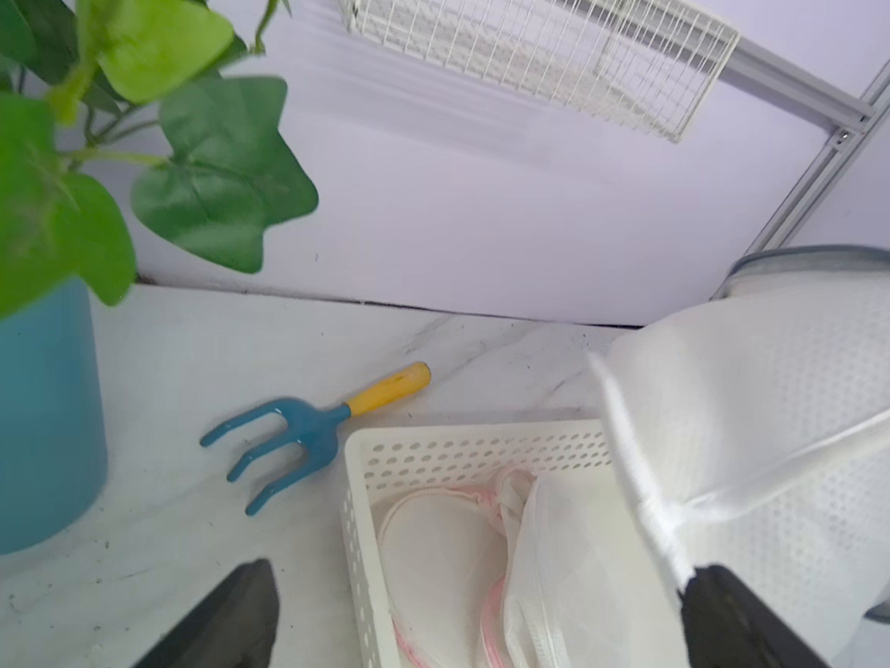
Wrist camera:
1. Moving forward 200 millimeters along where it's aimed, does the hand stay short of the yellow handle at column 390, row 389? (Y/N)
Y
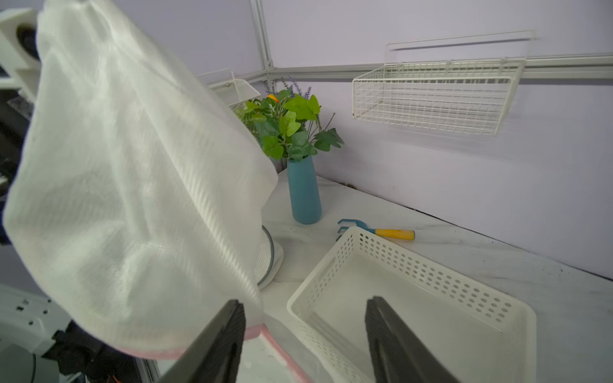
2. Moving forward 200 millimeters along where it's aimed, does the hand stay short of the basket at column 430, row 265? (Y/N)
Y
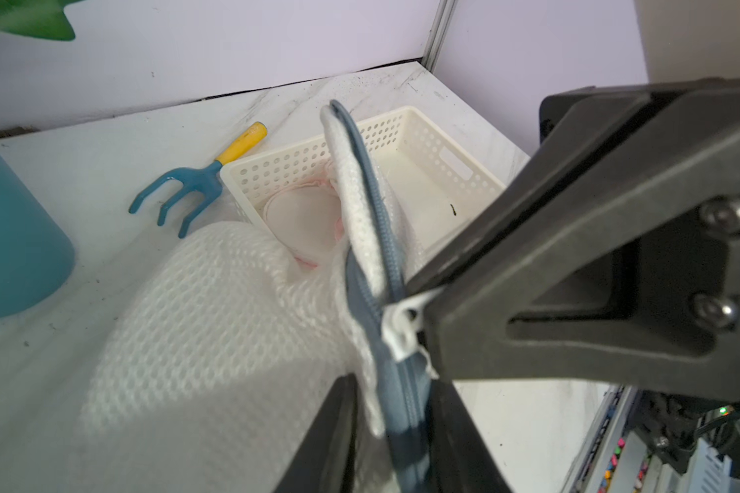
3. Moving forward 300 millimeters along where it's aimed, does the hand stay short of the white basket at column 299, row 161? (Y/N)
Y
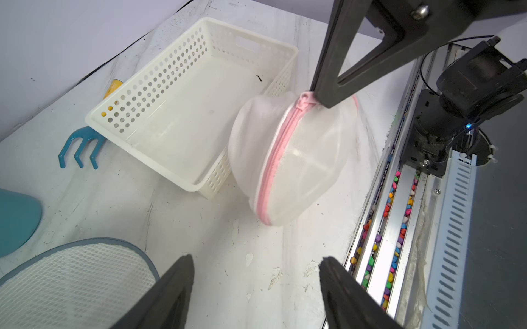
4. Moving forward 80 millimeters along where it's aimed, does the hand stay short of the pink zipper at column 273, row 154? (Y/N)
N
